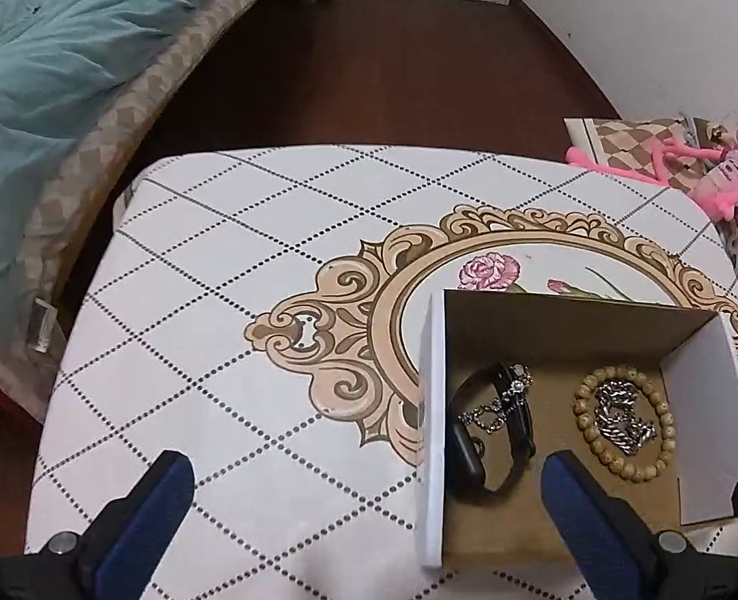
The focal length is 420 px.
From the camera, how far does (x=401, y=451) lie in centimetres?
21.7

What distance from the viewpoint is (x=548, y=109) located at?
118.7 cm

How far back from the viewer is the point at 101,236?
0.495 m

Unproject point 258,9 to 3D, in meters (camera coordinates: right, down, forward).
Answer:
(-0.565, -1.529, 1.743)

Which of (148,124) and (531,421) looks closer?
(531,421)

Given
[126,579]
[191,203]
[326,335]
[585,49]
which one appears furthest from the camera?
[585,49]

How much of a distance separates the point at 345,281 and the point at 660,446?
0.236 metres

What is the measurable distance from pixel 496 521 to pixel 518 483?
2.5cm

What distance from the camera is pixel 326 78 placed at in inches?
49.55

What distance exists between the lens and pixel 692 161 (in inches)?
25.39

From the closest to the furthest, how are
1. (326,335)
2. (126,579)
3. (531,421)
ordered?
1. (126,579)
2. (531,421)
3. (326,335)

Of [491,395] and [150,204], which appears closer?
[491,395]

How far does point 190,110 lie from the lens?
3.898 feet

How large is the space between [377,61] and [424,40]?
29.3 centimetres

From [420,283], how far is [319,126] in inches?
38.07

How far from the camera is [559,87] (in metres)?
1.281

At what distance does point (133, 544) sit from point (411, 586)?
162 mm

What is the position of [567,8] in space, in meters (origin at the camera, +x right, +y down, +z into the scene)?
(0.797, -1.198, 1.247)

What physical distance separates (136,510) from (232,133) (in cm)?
119.9

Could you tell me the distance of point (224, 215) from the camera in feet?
1.022

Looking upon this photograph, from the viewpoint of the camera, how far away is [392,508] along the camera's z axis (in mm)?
200

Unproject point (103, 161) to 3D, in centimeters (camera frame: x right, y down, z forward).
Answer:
(-32.7, -17.9, 42.4)

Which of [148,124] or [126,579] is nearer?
[126,579]
